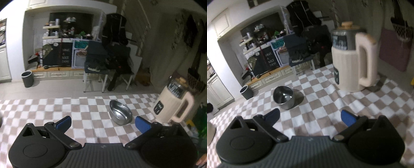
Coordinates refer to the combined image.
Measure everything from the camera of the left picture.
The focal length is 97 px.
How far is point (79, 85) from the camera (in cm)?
185.1
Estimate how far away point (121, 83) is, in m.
2.231
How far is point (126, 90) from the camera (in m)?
2.073
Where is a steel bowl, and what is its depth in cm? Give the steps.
Location: (120, 113)
Endpoints: (109, 114), (131, 110)
Size in pixels = √((131 − 109)² + (114 − 110)²) = 22 px
Real size ≈ 9.2 cm
Depth = focal length × real size ÷ size in pixels = 97 × 9.2 ÷ 22 = 40.6 cm
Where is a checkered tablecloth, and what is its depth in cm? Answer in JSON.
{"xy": [80, 111], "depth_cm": 39.2}
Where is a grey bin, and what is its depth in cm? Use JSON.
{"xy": [27, 79], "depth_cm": 138.5}
